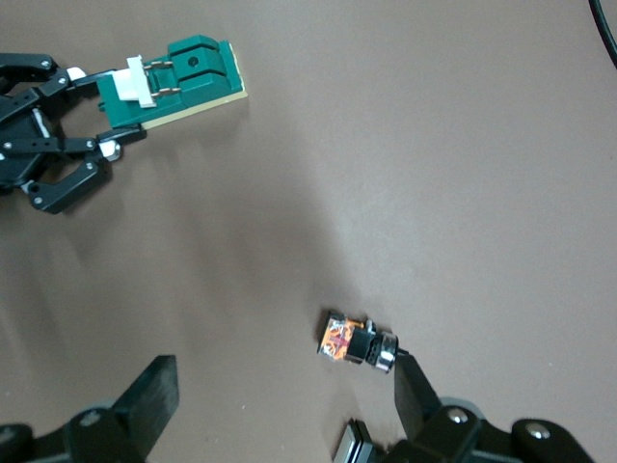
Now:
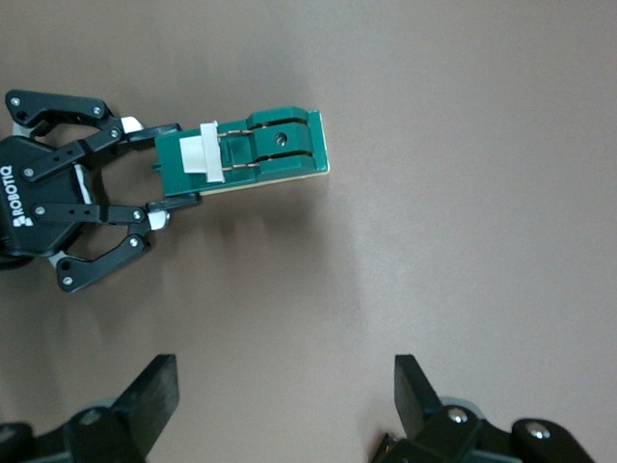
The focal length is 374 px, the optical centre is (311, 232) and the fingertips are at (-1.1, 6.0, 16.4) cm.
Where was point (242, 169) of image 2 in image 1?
[169, 95]
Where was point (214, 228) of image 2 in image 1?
[160, 156]
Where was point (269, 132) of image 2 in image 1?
[183, 58]
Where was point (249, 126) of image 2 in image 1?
[169, 58]
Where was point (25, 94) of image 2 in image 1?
out of view
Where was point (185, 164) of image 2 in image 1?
[120, 94]
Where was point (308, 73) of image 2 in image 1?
[219, 15]
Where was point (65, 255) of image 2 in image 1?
[34, 181]
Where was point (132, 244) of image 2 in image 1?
[88, 167]
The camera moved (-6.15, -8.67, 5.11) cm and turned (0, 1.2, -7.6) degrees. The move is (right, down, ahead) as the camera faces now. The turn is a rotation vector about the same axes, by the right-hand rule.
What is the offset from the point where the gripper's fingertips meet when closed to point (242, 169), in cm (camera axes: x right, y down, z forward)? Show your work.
Same point in image 1: (169, 95)
Lens distortion: small
With the camera's turn undone = (169, 95) rotated by (0, -1.2, 7.6) degrees = (180, 76)
Shift in y = 76 - 169 = -93 px
Pixels from centre = 76 - 232 = -156 px
Depth = (focal length · move down - pixels from centre · move ahead) / shift = (374 · (-8.67) - (-156) · 5.11) / (-93) = (-3242.58 - (-797.16)) / (-93) = -2445.42 / (-93) = 26.3 cm
Right of the camera = (x - centre x) · depth / focal length = (242 - 311) · 26.3 / 374 = -4.9 cm
Down from the camera = (y - centre y) · depth / focal length = (169 - 232) · 26.3 / 374 = -4.4 cm
Offset = (right, down, depth) - fingertips = (-4.9, -4.4, 26.3) - (-1.1, 6.0, 16.4) = (-3.8, -10.4, 9.9) cm
Is that point where the fingertips would close? no
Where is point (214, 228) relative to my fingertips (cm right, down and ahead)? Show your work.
Same point in image 1: (160, 156)
Lens distortion: small
With the camera's turn undone = (160, 156) rotated by (0, -1.2, 7.6) degrees = (162, 135)
Shift in y = 135 - 228 = -93 px
Pixels from centre = 135 - 232 = -97 px
Depth = (focal length · move down - pixels from centre · move ahead) / shift = (374 · (-8.67) - (-97) · 5.11) / (-93) = (-3242.58 - (-495.67)) / (-93) = -2746.91 / (-93) = 29.5 cm
Right of the camera = (x - centre x) · depth / focal length = (214 - 311) · 29.5 / 374 = -7.7 cm
Down from the camera = (y - centre y) · depth / focal length = (228 - 232) · 29.5 / 374 = -0.3 cm
Offset = (right, down, depth) - fingertips = (-7.7, -0.3, 29.5) - (-1.1, 6.0, 16.4) = (-6.6, -6.3, 13.1) cm
Is that point where the fingertips would close? no
